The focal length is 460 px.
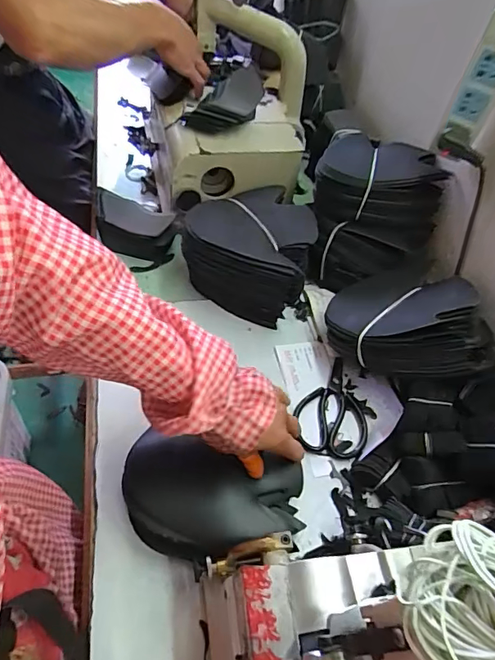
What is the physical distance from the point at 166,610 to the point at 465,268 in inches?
24.69

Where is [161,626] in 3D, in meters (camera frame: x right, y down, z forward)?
(-0.090, 0.308, 0.444)

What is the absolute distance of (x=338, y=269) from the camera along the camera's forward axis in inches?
29.09

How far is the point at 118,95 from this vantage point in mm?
1072

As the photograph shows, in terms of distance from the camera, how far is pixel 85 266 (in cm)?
34.7

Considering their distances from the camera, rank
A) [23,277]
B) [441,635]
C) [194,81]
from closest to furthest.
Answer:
[441,635]
[23,277]
[194,81]

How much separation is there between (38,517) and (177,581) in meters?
0.166

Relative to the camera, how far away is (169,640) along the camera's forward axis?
437 millimetres

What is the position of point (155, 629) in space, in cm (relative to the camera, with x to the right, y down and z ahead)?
(-9.6, 31.0, 44.1)

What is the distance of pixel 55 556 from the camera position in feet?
1.573

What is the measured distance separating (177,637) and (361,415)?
1.170ft

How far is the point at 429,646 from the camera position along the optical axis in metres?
0.192

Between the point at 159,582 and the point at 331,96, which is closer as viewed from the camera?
the point at 159,582

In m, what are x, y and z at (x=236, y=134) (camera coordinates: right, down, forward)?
(-0.020, -0.317, 0.788)

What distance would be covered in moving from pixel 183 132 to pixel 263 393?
532mm

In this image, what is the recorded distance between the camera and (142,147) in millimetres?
932

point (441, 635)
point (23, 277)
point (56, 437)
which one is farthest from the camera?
point (56, 437)

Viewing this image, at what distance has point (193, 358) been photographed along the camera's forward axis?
39.8 cm

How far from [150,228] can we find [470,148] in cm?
46.8

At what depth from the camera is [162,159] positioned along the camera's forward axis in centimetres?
91.3

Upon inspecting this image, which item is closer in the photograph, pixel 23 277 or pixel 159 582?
pixel 23 277

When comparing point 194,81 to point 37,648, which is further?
point 194,81

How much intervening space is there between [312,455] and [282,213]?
0.372m
